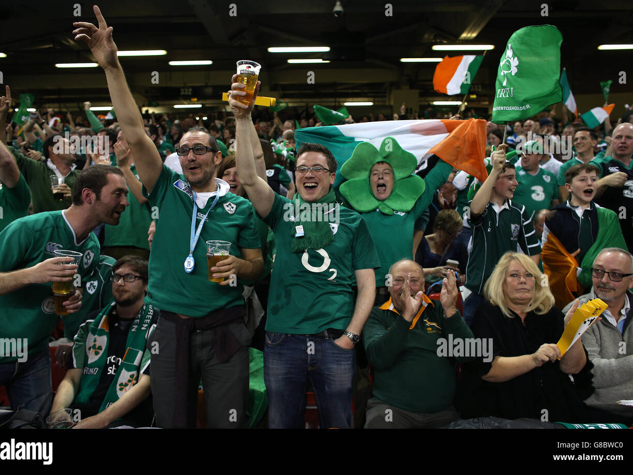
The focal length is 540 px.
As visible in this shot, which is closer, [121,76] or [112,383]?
[121,76]

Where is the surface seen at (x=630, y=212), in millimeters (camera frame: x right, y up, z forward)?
(2872, 225, 4929)

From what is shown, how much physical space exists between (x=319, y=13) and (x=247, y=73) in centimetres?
1084

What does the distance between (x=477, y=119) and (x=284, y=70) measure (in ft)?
53.0

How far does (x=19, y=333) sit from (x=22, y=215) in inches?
41.9

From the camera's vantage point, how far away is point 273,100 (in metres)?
2.85

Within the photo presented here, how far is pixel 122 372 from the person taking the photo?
3204mm

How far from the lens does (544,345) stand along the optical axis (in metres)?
2.99

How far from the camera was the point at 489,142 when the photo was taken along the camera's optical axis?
8455 mm

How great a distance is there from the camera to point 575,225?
460cm

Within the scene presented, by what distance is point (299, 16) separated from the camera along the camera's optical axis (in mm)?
14528

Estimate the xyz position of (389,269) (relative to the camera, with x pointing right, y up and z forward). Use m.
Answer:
(0.48, -0.21, 3.49)

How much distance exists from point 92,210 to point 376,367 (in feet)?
6.20

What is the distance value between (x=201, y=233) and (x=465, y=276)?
2491 millimetres

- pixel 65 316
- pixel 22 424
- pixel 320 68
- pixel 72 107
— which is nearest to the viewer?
pixel 22 424

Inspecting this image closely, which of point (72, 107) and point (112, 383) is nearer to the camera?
point (112, 383)

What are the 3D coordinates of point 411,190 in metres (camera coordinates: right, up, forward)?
(0.68, 0.34, 3.87)

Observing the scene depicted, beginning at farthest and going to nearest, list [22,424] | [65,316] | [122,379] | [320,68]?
[320,68], [65,316], [122,379], [22,424]

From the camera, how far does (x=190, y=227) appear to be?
2.91m

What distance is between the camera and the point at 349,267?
306 centimetres

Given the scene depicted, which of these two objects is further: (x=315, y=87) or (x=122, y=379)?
(x=315, y=87)

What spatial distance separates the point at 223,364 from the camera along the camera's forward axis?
9.21 feet

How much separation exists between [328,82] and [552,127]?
33.2 feet
